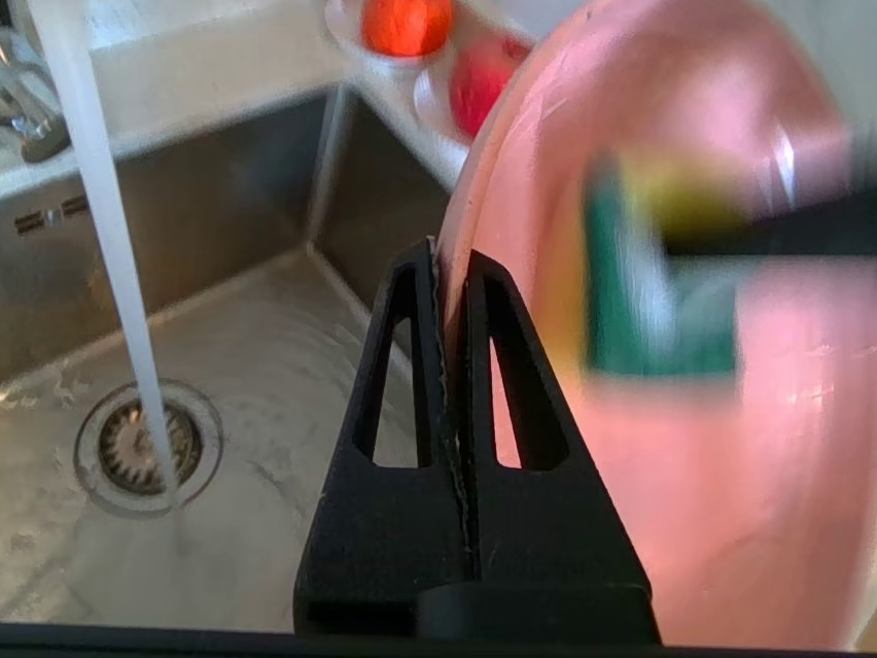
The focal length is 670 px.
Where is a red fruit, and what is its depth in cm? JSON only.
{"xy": [484, 81], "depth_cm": 50.3}
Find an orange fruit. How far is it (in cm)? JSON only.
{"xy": [405, 14], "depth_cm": 54.4}
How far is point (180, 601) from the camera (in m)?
0.505
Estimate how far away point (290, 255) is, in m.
0.672
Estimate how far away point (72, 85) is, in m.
0.224
